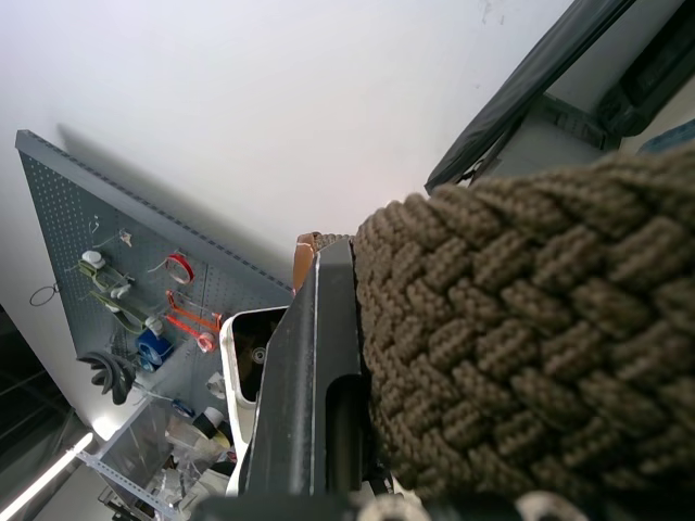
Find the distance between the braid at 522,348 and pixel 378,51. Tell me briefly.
Just about 0.695 m.
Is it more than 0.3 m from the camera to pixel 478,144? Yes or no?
yes
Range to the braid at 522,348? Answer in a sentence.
I'd say 0.061 m.
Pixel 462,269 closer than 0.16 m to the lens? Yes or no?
yes
